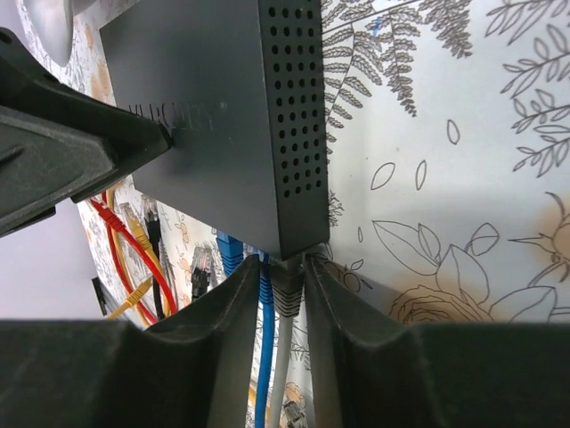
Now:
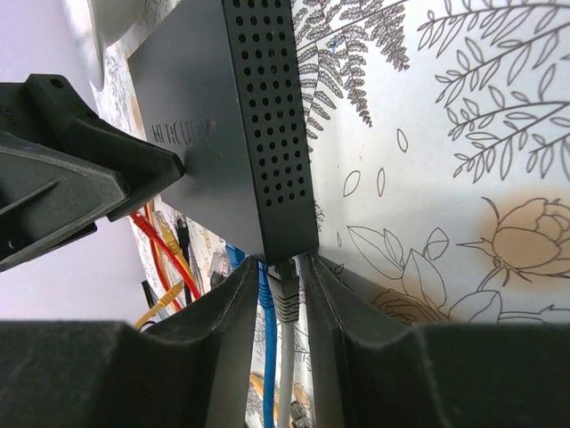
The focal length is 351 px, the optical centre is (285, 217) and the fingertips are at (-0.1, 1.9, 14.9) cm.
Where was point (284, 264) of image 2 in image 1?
[294, 258]
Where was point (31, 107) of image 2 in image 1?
out of view
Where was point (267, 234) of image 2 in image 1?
[283, 226]
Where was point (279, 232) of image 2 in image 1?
[293, 224]
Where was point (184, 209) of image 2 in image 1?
[167, 198]
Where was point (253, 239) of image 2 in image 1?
[262, 231]
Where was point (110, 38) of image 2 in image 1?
[79, 4]
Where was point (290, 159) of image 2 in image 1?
[309, 147]
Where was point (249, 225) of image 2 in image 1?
[259, 216]
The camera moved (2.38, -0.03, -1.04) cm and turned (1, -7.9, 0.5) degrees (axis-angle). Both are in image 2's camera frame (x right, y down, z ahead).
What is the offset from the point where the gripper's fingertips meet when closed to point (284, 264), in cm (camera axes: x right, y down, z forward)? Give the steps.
Same point in image 1: (294, 258)
Lens distortion: small
With the camera's turn undone = (294, 258) rotated by (-1, 7.9, -0.5) degrees = (343, 265)
Disparity in x = 343 - 284 = 59 px
Pixels from centre = 343 - 285 = 58 px
Depth = (focal length · move right - pixels from centre · move ahead) / disparity = (351 · 2.38 - 58 · (-1.04)) / 59 = (835.38 - (-60.32)) / 59 = 895.7 / 59 = 15.2 cm
Right of the camera = (x - centre x) · depth / focal length = (284 - 285) · 15.2 / 351 = 0.0 cm
Down from the camera = (y - centre y) · depth / focal length = (264 - 217) · 15.2 / 351 = 2.0 cm
From the fingertips = (right, down, depth) - fingertips = (0.0, 2.0, 15.2) - (-0.1, 1.9, 14.9) = (0.1, 0.1, 0.3) cm
Between the fingers? yes
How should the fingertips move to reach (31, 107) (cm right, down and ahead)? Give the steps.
Same point in image 1: out of view, so can't triangulate
Depth by eye ≈ 21.0 cm
Right of the camera ≈ -15.4 cm
Down from the camera ≈ -6.7 cm
From the fingertips = (right, down, depth) - fingertips = (-15.4, -6.7, 21.0) - (-0.1, 1.9, 14.9) = (-15.3, -8.6, 6.1) cm
Between the fingers? no
